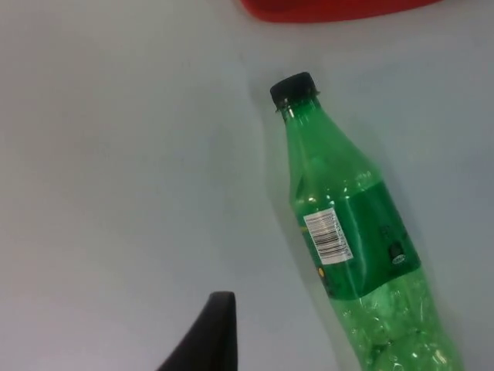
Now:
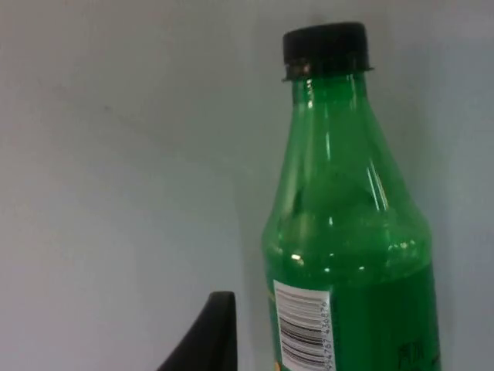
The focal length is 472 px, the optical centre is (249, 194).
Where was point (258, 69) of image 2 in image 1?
[258, 114]
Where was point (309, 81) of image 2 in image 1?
[289, 106]
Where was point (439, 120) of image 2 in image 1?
[368, 115]
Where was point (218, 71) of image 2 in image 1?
[237, 121]
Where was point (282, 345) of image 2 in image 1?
[318, 253]
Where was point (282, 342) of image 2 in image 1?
[318, 250]
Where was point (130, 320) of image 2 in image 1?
[222, 285]
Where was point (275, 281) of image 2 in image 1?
[304, 217]
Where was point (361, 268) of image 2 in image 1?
[345, 189]
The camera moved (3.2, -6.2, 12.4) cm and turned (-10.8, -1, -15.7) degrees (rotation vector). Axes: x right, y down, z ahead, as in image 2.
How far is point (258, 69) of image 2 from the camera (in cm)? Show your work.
Match in image 1: (258, 114)
Lens distortion: small
With the camera's turn undone = (258, 114) rotated by (10.8, 1, 15.7) degrees = (302, 26)
Disparity in x = 302 - 258 = 44 px
Pixels from centre = 302 - 249 = 53 px
Depth = (focal length * move right - pixels from centre * move ahead) / disparity = (472 * 3.2 - 53 * 12.4) / 44 = (1510.4 - 657.2) / 44 = 853.2 / 44 = 19.4 cm
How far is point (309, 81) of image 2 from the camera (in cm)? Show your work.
Match in image 1: (289, 106)
Lens distortion: small
With the camera's turn undone = (289, 106) rotated by (10.8, 1, 15.7) degrees = (336, 27)
Disparity in y = 27 - 81 = -54 px
Pixels from centre = 27 - 194 = -167 px
Depth = (focal length * move down - pixels from centre * move ahead) / disparity = (472 * (-6.2) - (-167) * 12.4) / (-54) = (-2926.4 - (-2070.8)) / (-54) = -855.6 / (-54) = 15.8 cm
